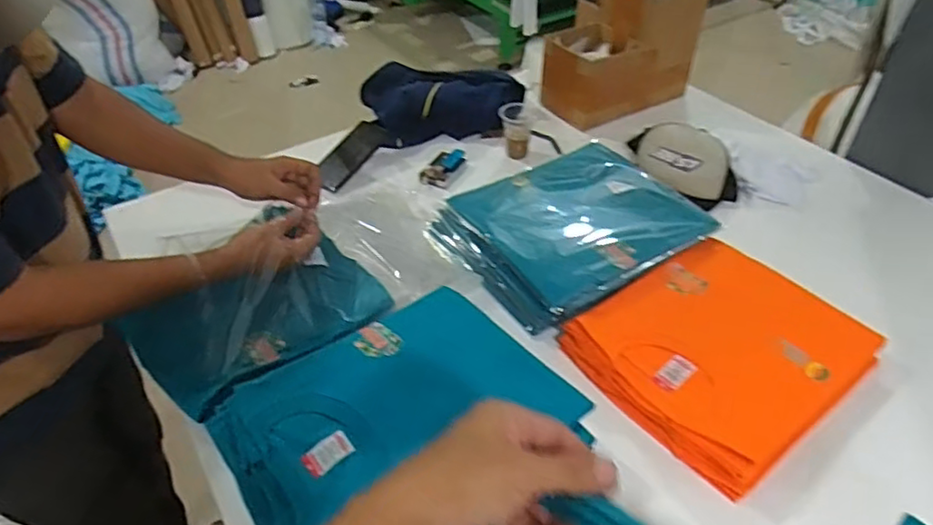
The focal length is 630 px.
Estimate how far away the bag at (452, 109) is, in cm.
128.5
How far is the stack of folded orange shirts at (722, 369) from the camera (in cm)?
84.1
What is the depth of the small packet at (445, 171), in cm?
118.1
